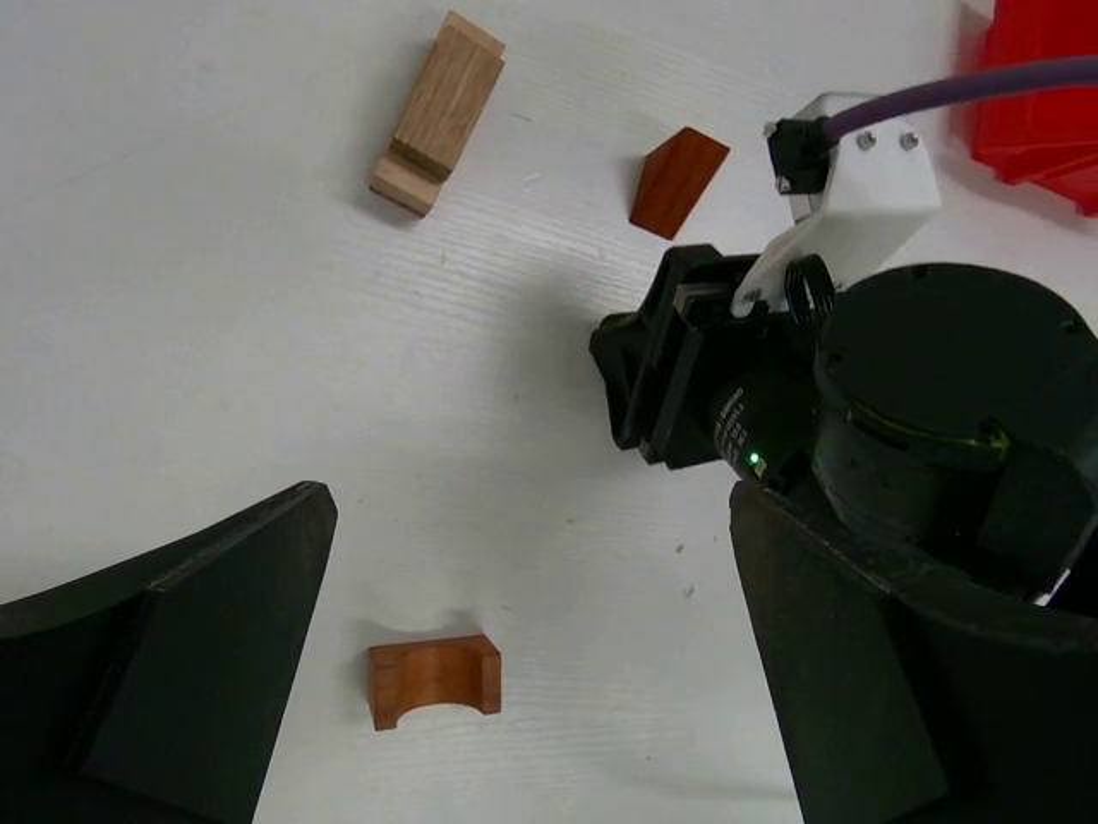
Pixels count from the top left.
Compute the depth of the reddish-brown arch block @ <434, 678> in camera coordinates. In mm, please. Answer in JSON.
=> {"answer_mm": 324}
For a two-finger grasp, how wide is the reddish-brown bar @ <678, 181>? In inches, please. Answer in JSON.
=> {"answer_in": 1.4}
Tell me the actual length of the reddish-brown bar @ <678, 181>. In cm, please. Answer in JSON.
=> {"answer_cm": 5.8}
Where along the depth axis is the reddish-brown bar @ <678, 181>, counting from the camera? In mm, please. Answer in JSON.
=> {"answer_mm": 361}
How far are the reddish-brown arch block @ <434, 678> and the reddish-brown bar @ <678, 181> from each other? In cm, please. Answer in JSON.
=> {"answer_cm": 28.5}
